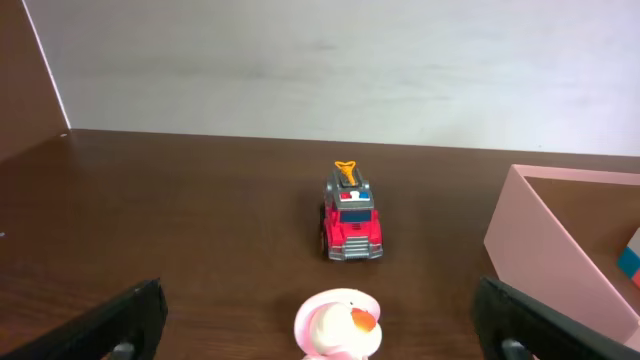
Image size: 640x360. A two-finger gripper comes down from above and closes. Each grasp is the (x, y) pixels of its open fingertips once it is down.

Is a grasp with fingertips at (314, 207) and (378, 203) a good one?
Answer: Yes

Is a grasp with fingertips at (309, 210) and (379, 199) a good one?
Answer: Yes

